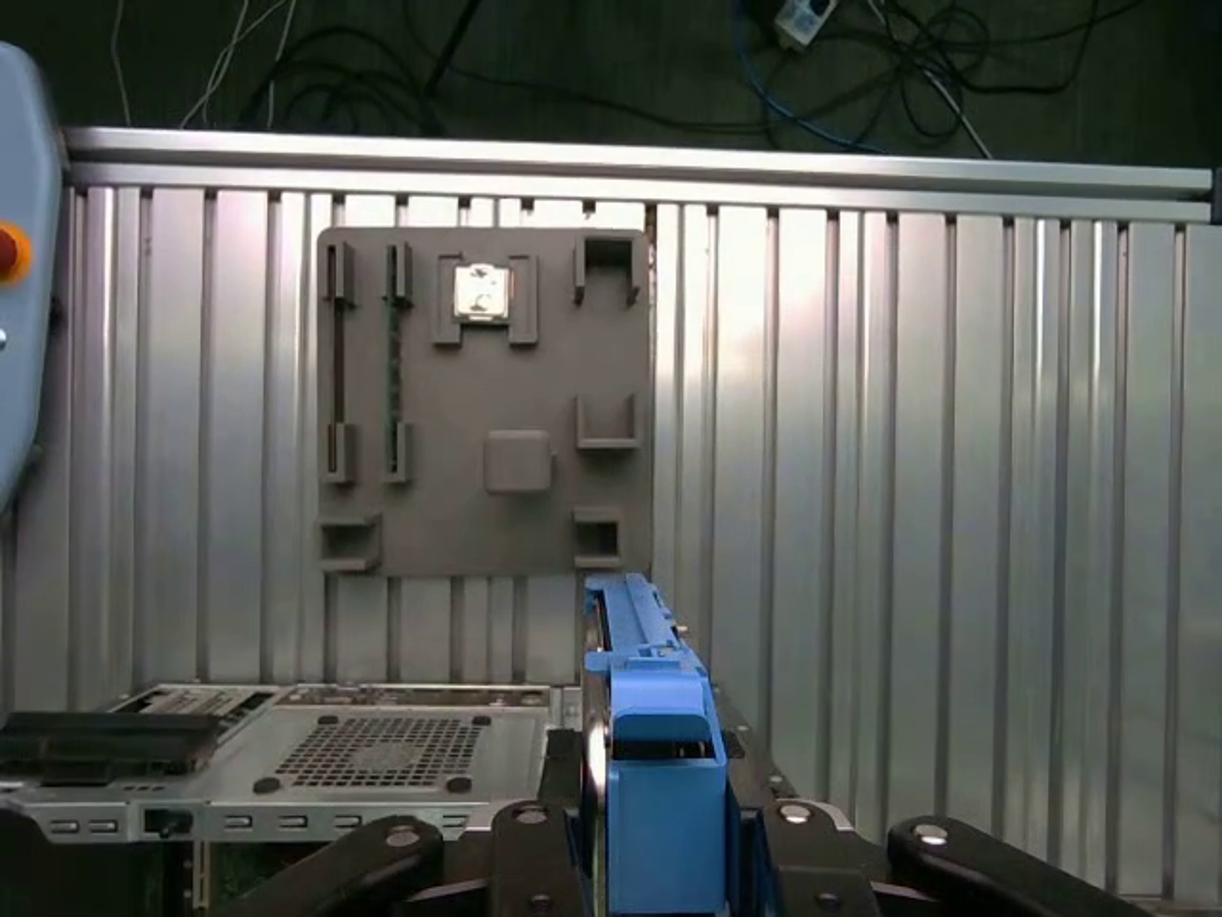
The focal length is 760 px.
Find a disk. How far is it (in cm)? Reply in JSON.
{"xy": [650, 734], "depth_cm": 13.0}
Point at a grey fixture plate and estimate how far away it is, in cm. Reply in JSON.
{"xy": [487, 402], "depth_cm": 47.3}
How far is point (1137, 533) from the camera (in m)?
0.503
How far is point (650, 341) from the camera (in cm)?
48.4
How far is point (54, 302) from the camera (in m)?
0.463
